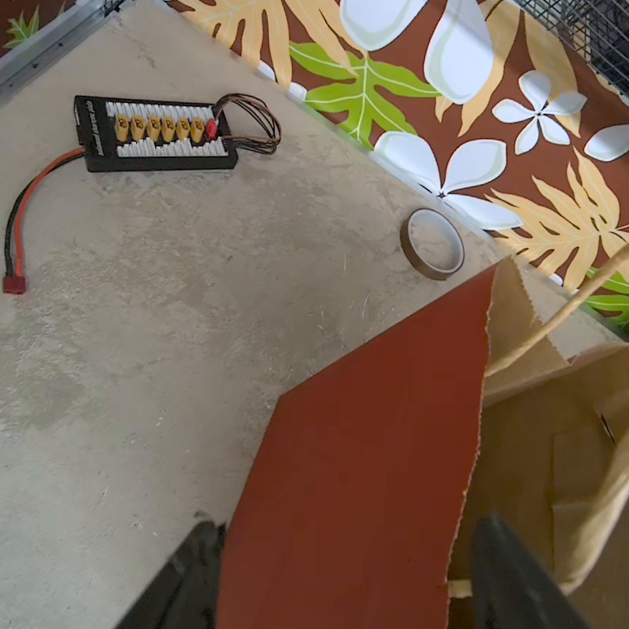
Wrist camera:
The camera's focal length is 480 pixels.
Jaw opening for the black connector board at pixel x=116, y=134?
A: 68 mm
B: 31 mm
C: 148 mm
A
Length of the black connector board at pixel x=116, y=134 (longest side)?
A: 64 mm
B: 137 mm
B
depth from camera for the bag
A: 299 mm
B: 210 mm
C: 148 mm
B
